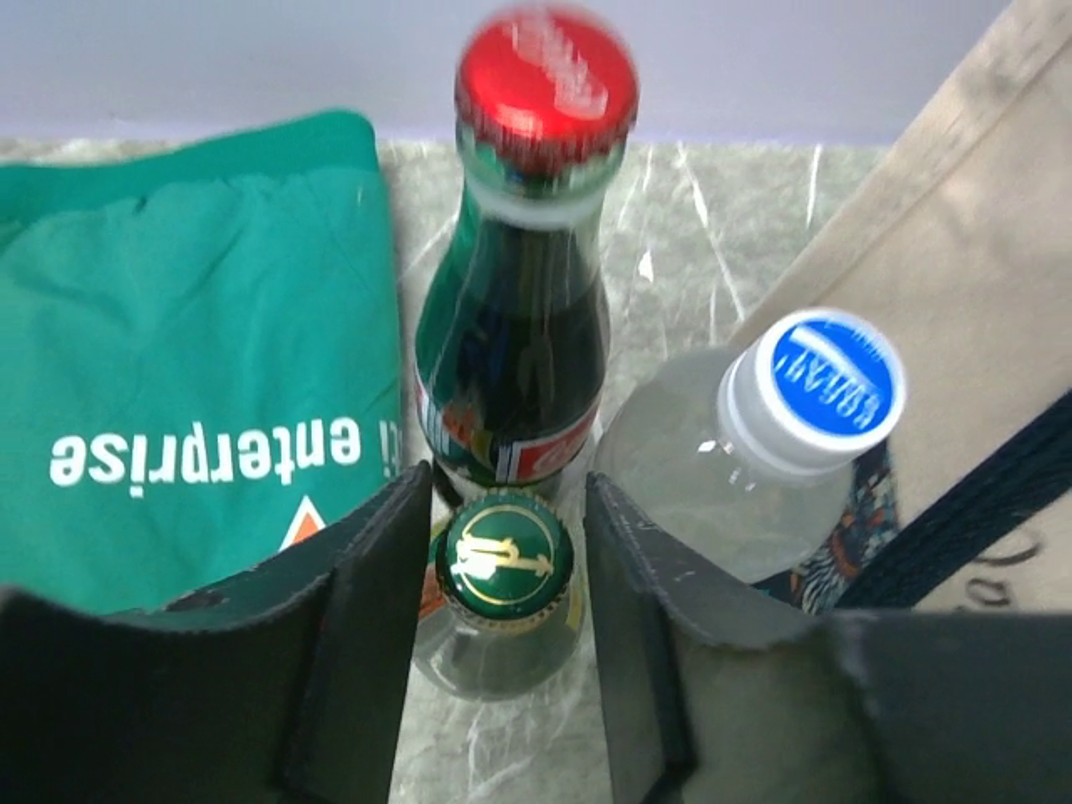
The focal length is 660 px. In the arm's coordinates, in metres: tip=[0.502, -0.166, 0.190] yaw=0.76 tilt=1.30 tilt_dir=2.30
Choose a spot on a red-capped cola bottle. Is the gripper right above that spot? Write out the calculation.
Red-capped cola bottle: pixel (518, 335)
Spot straight below the gripper: (486, 574)
Error right in the picture ≈ 0.001 m
Error up in the picture ≈ 0.028 m
Picture right, in the arm's axes = (cos(yaw), sin(yaw)) = (cos(0.76), sin(0.76)) = (0.725, 0.689)
Picture up, in the arm's axes = (-sin(yaw), cos(yaw)) = (-0.689, 0.725)
Move = error right × picture right + error up × picture up = 0.001 × (0.725, 0.689) + 0.028 × (-0.689, 0.725) = (-0.019, 0.021) m
Goal = tip + move = (0.502, -0.166) + (-0.019, 0.021) = (0.483, -0.145) m
Distance to move = √((-0.019)² + 0.021²) = 0.028 m
Lined up (within 0.02 m)? 0.028 ≥ 0.02, so no
